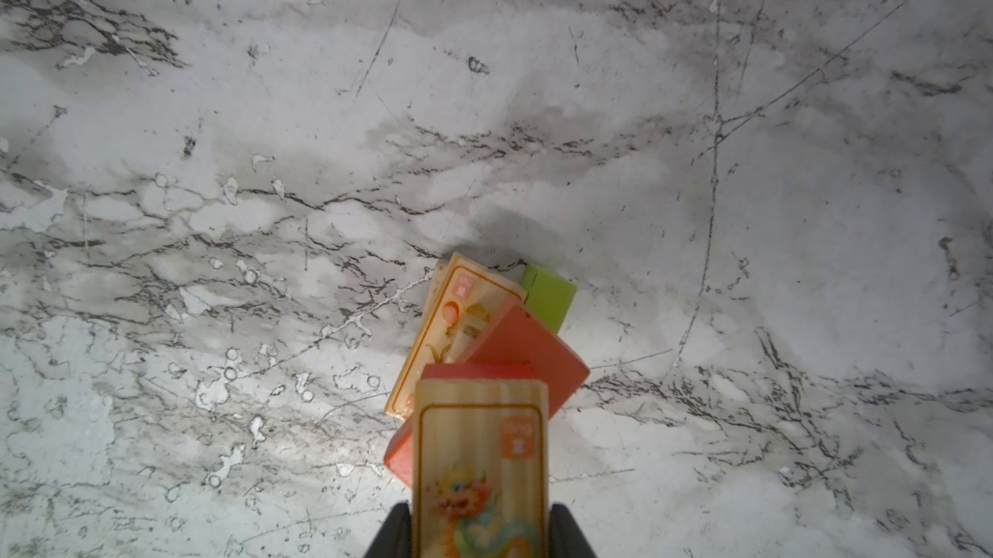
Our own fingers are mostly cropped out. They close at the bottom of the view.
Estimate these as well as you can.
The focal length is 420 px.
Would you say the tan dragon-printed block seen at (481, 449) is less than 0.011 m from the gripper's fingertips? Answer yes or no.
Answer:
No.
